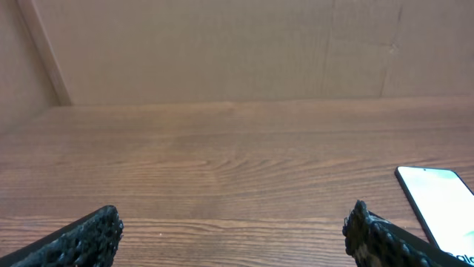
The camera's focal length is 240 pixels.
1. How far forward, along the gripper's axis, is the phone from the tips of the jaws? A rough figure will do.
17 cm
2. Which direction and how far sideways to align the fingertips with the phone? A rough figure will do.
26 cm to the right
